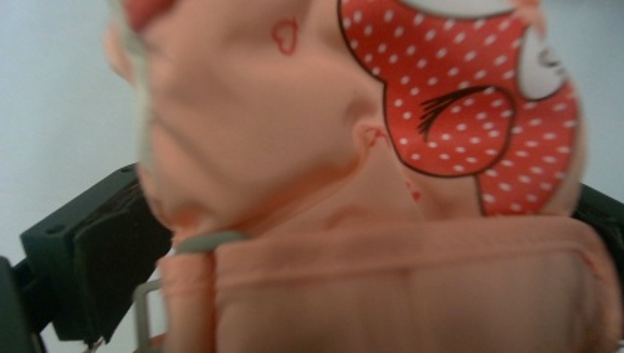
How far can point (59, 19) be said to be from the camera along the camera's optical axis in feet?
0.462

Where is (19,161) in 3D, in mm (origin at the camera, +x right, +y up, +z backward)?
(-118, 6, -128)

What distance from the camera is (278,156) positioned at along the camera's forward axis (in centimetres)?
6.6

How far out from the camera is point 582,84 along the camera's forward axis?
144mm

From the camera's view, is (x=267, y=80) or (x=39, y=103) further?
(x=39, y=103)

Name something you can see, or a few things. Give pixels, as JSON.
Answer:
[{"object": "glove", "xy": [353, 183]}]

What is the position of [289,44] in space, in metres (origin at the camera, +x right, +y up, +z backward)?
(-0.005, 0.028, -0.068)

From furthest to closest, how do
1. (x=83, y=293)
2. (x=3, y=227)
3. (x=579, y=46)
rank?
(x=579, y=46)
(x=3, y=227)
(x=83, y=293)

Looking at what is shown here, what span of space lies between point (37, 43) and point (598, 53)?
0.831ft

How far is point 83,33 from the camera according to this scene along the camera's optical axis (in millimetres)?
140

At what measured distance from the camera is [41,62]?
0.137 meters

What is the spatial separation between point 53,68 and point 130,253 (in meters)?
0.114

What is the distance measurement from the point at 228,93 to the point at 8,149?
0.401ft

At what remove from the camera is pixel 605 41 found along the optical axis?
14.9 cm

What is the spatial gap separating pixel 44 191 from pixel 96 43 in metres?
0.067

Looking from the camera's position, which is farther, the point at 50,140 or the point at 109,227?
the point at 50,140

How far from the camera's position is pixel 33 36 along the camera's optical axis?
139 millimetres

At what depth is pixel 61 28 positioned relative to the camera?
140mm
